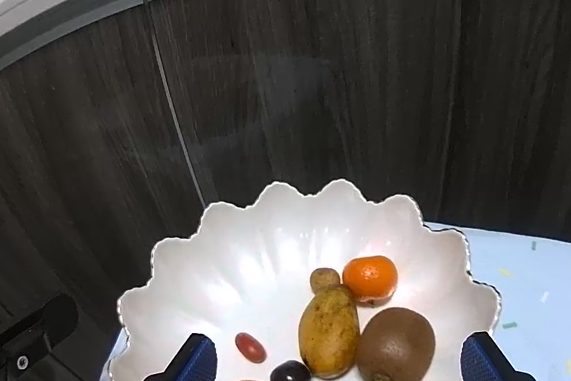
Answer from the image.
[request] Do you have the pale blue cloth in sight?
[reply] Yes.
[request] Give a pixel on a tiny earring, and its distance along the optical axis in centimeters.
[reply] Not in the image.
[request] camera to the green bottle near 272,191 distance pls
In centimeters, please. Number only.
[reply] Not in the image.
